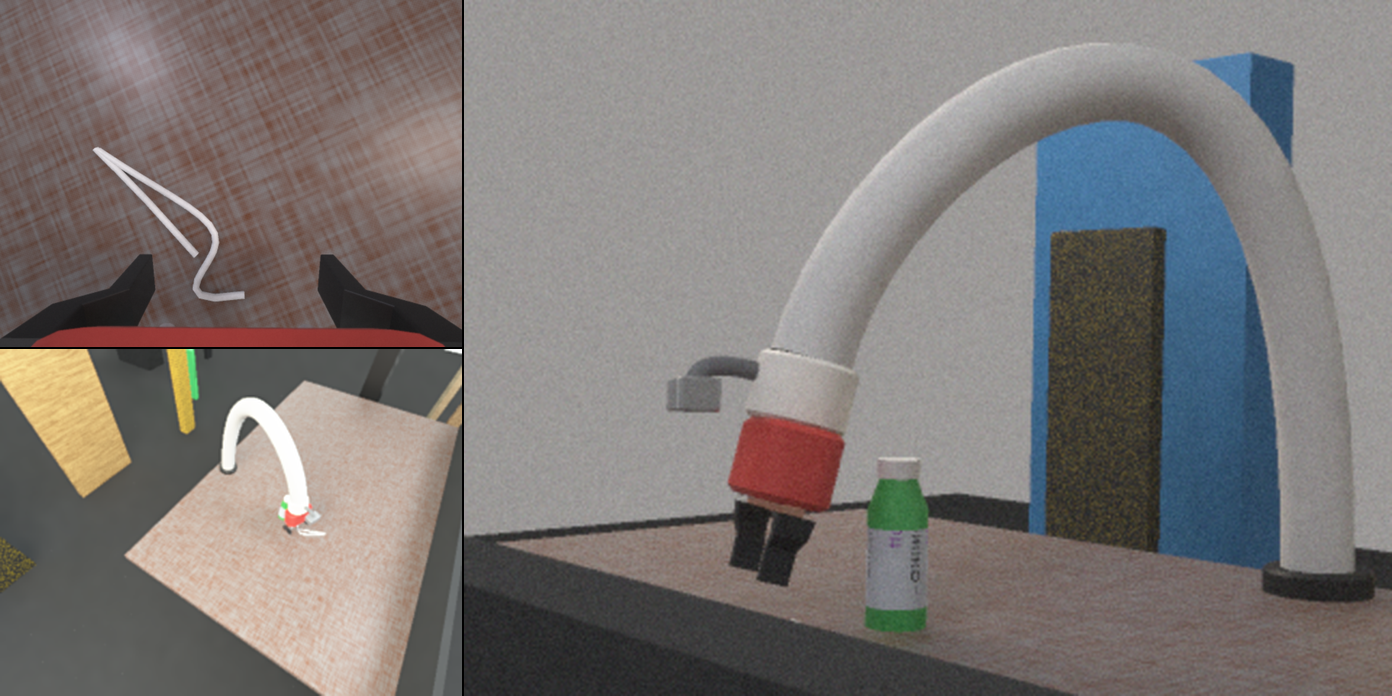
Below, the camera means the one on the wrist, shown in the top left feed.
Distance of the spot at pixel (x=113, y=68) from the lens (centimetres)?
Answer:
The distance between the lens and the spot at pixel (x=113, y=68) is 15.6 centimetres.
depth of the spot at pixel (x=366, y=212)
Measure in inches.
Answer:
Relative to the camera, the spot at pixel (x=366, y=212) sits at a depth of 5.5 inches.
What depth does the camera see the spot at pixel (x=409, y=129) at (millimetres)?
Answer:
From where the picture was taken, the spot at pixel (x=409, y=129) is about 140 millimetres away.
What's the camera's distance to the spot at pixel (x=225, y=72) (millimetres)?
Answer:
Along the camera's viewing axis, the spot at pixel (x=225, y=72) is 150 millimetres out.
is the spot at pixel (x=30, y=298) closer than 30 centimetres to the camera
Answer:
yes
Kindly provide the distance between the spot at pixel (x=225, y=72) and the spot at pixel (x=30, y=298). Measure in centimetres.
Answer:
The straight-line distance between the spot at pixel (x=225, y=72) and the spot at pixel (x=30, y=298) is 20.9 centimetres.
